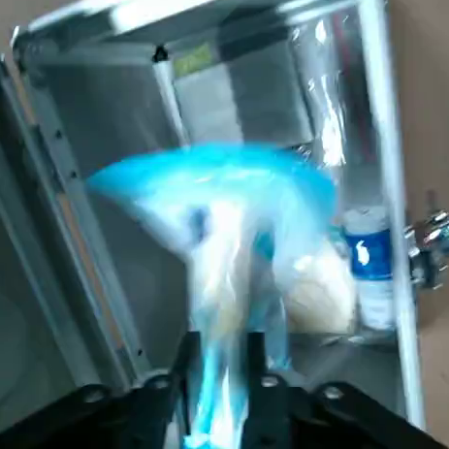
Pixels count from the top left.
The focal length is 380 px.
Would the gripper have to move left or right to meet the blue-banded bottle at (370, 265)? Answer in JSON.
=> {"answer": "right"}
The medical cotton swabs at (217, 193) sideways from the fingers: how far, in centimetres? Answer in JSON. Count left as positive.
=> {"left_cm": 0.3}
Where is the blue-banded bottle at (370, 265) vertically relative to where my hand is pointing, in the wrist camera image, in centimetres? Answer in JSON. Count down as positive.
=> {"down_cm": -1.6}
Teleop check: in the wrist view, should I jog up or down to line up with the medical cotton swabs at (217, 193), and how far, in centimetres? Answer in JSON. Use signs: + is down.
=> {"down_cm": -6.4}
What distance along the pointing axis separates the jaws from the blue-banded bottle at (370, 265), in centimetres? Answer in JSON.
=> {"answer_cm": 8.0}
